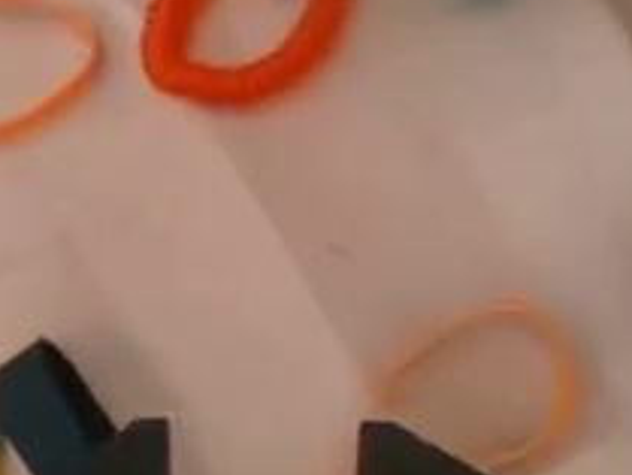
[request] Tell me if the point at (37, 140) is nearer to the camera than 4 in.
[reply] No.
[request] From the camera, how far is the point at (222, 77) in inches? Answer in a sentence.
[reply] The point at (222, 77) appears at a camera distance of 9.8 in.
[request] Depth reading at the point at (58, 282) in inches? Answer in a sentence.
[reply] The camera's distance to the point at (58, 282) comes out to 10.0 in.
